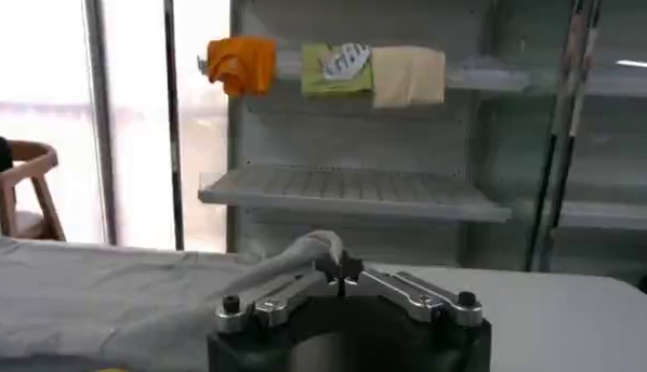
> Please determine how far apart point <261, 240> and point <291, 155> are. Give it in feet. Just the number.
1.2
> Please determine how far apart point <281, 239> and point <218, 143> are. Give it in feet. Just the number.
1.8
> Please determine how far apart point <539, 212> and point <562, 358> are. Give it in feet. Just the number.
2.2
> does point <291, 155> exceed 2ft in distance from the camera
Return a boolean.
True
> Who's closer to the camera, point <562, 358> or point <218, 143>?
point <562, 358>
> Is point <281, 239> nearer the camera than point <539, 212>, or is it the reverse?
point <539, 212>
> Report the depth value at point <261, 240>. Give it in feet. Just the number.
4.8
> So how far away from us is point <188, 45> in this picture? Give it in feet. Just the number.
5.1
